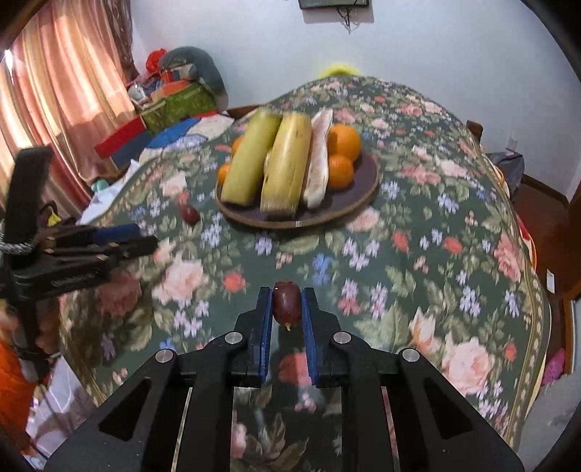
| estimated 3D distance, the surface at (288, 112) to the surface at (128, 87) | 71 inches |
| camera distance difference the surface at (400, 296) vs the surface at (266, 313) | 2 inches |
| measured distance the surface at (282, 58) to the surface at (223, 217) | 58 inches |
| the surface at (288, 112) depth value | 19 inches |
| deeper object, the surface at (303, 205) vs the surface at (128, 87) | The surface at (128, 87) |
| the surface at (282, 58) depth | 44 inches |
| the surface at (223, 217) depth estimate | 10 inches |
